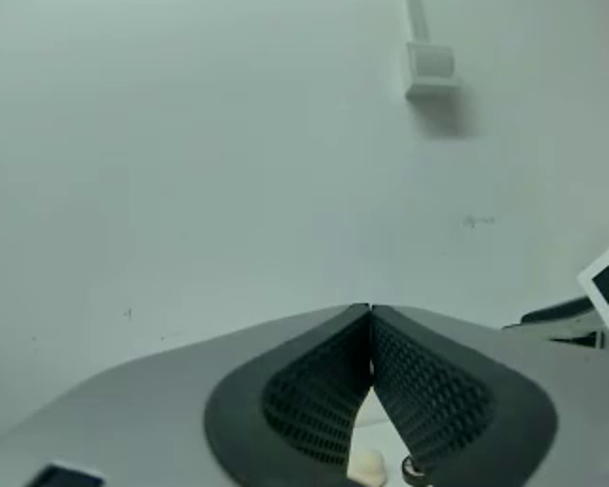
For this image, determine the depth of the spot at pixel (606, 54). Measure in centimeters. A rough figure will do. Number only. 36
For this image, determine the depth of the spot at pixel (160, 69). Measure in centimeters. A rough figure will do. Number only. 42
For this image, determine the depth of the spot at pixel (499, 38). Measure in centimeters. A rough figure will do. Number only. 38
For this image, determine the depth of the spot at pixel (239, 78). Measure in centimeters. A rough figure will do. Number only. 42
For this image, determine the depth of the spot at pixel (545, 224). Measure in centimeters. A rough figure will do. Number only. 41
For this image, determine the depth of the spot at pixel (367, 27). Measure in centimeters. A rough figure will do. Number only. 39
